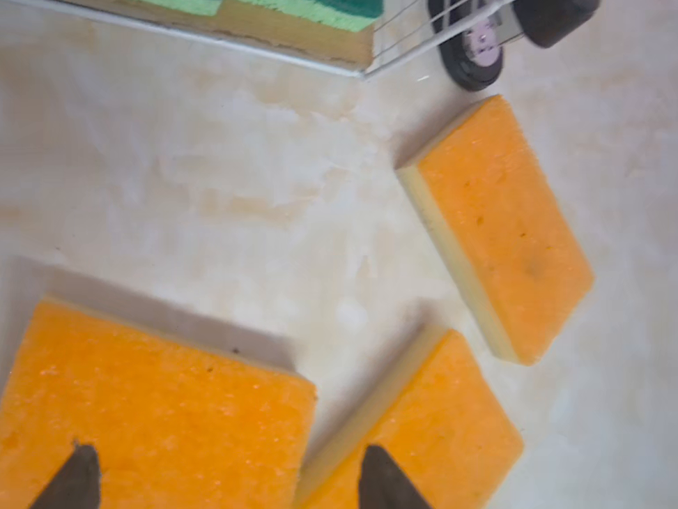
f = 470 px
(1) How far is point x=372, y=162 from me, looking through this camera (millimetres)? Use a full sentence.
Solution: Point x=372, y=162 lies at roughly 243 mm from the camera.
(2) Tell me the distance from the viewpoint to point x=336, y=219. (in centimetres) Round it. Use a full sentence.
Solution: From the viewpoint of this photo, point x=336, y=219 is 23 cm away.
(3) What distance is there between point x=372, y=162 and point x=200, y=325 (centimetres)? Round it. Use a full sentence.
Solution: As the crow flies, point x=372, y=162 to point x=200, y=325 is 11 cm.
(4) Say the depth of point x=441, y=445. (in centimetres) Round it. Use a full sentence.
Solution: Point x=441, y=445 sits 24 cm from the camera.
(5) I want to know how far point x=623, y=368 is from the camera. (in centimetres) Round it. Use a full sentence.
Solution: Measured from the camera, point x=623, y=368 is 36 cm away.
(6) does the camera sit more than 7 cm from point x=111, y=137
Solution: Yes.
